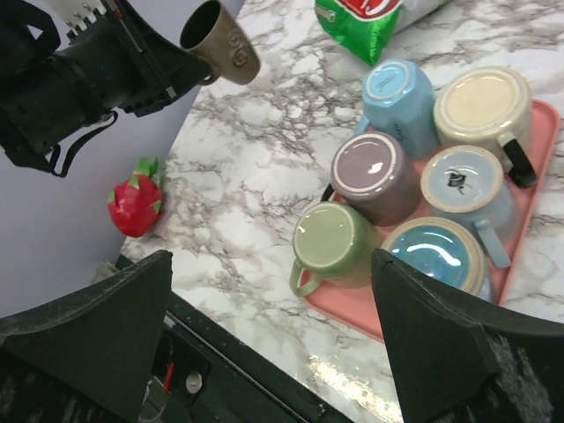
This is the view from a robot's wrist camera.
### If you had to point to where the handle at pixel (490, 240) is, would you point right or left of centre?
right

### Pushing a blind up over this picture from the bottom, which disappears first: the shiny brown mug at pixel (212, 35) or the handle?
the handle

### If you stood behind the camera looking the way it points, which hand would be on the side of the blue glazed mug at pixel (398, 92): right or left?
right

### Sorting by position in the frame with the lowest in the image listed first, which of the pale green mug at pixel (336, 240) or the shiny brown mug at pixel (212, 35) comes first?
the pale green mug

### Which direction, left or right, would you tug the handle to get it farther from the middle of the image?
right

